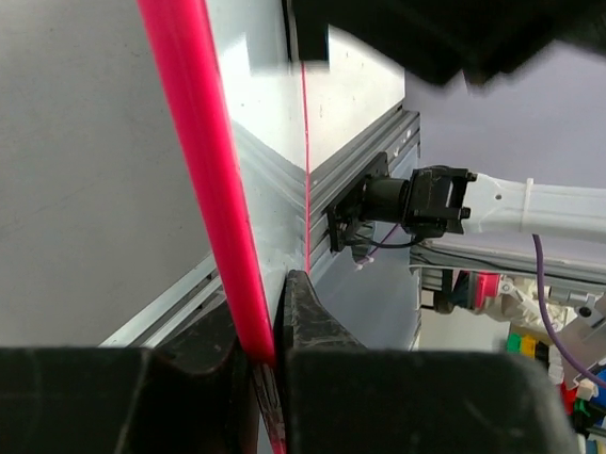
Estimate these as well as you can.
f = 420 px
closer to viewer point (349, 166) vs point (371, 19): Point (371, 19).
closer to viewer point (275, 353) vs point (517, 188): Point (275, 353).
closer to viewer point (224, 191) vs point (34, 262): Point (224, 191).
point (496, 239) camera range: 84.9 centimeters.
Distance (point (517, 188), point (371, 19)): 37.9 centimeters.
